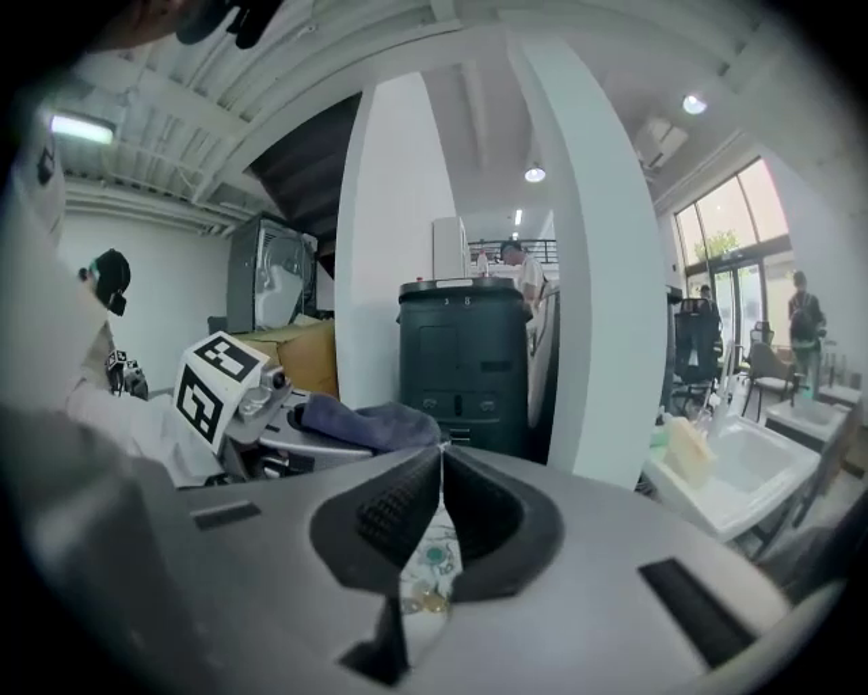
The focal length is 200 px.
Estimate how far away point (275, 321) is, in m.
1.156
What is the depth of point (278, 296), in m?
1.178
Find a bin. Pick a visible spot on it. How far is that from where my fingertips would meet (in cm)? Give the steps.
Where the fingertips would meet: pixel (426, 442), depth ≈ 10.7 cm
Bin: pixel (468, 360), depth ≈ 74.5 cm
Forward = object depth − fingertip depth = 74.5 − 10.7 = 63.8 cm
Right of the fingertips ≈ 11.4 cm
Down from the fingertips ≈ 0.0 cm
Distance = √(forward² + right² + down²) = √(63.8² + 11.4² + 0.0²) = 64.8 cm
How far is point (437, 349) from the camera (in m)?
0.768
